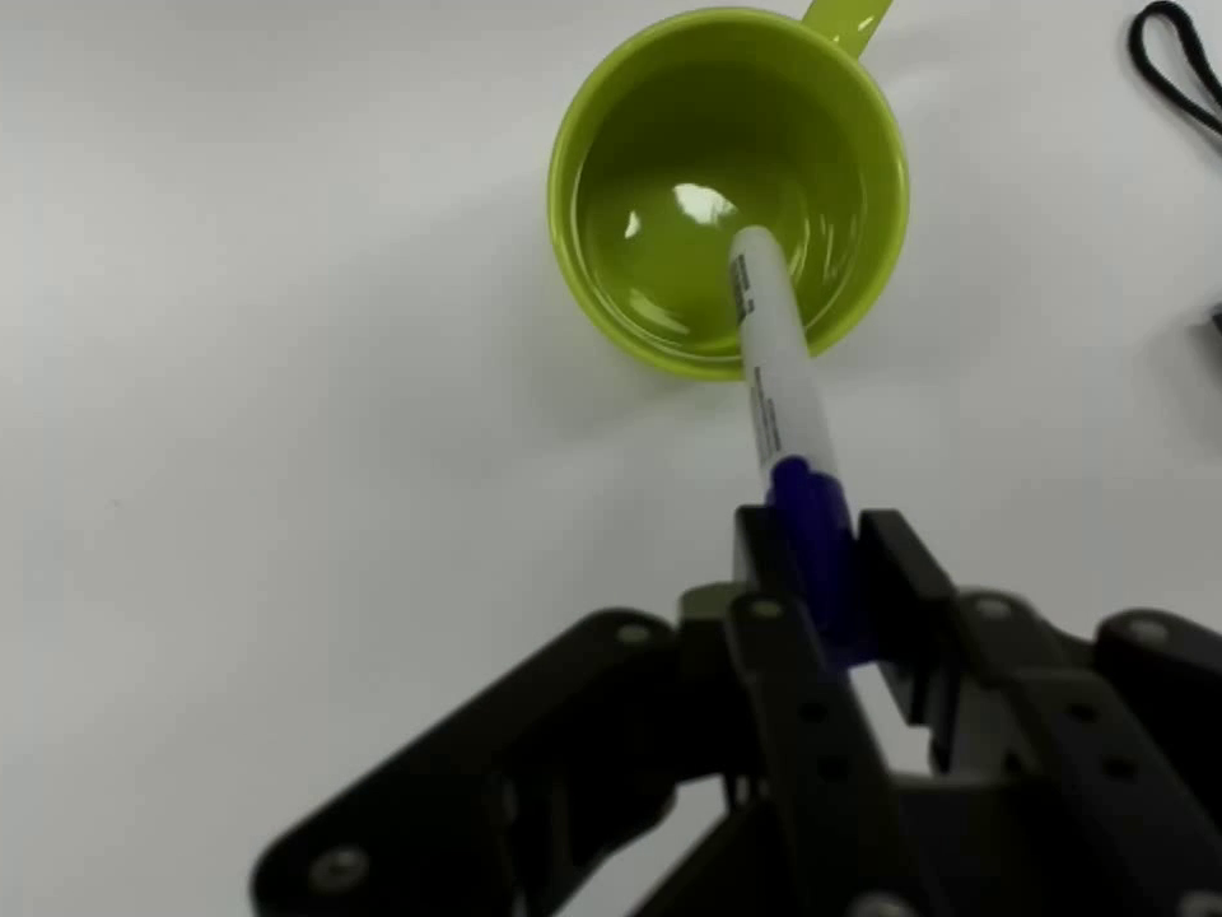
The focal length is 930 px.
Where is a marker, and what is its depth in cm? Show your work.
Location: (787, 409)
Endpoints: (756, 444), (826, 428)
Size in pixels = √((826 - 756)² + (444 - 428)²) = 72 px
True size ≈ 1.5 cm
Distance from the camera = focal length × true size / size in pixels = 930 × 1.5 / 72 = 19.4 cm
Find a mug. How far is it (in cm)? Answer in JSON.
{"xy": [731, 125], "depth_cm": 27.9}
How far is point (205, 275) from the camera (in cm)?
31.1
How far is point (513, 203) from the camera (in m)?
0.311
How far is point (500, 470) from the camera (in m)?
0.321
